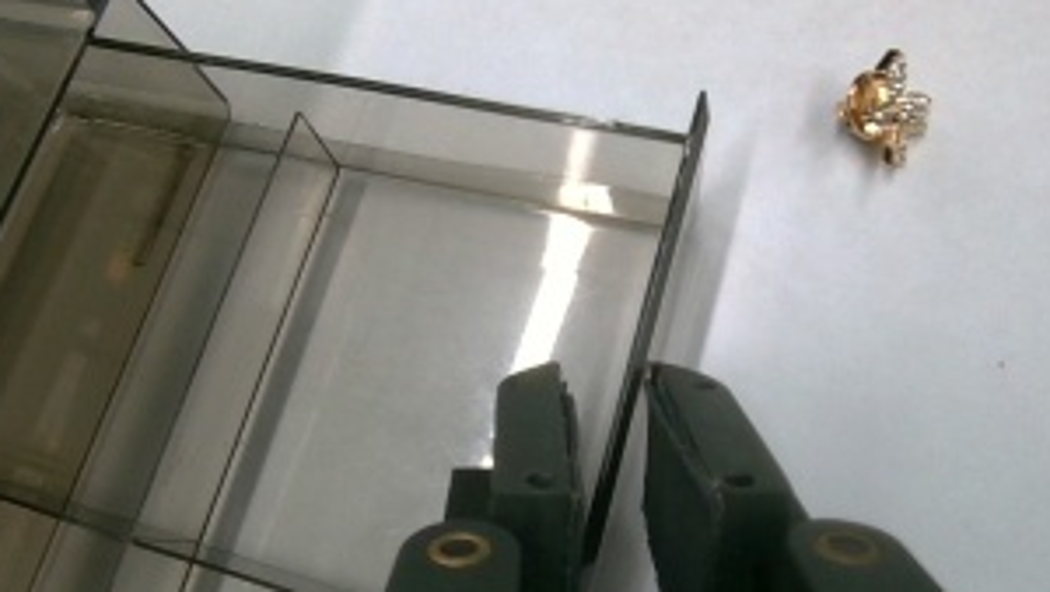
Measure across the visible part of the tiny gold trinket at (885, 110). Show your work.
Real span ≈ 1.2 cm
Opposite edges: (862, 141), (909, 80)
Span in the image = √((909 - 862)² + (141 - 80)²) = 77 px
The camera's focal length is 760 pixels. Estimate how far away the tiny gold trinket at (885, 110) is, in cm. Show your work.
Distance = focal length × real span / span in the image = 760 × 1.2 / 77 = 11.8 cm
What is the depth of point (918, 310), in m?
0.120
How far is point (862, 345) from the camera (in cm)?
12.0
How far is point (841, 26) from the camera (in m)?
0.135
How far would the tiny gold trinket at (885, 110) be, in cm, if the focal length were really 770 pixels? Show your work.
Distance = focal length × real span / span in the image = 770 × 1.2 / 77 = 12.0 cm
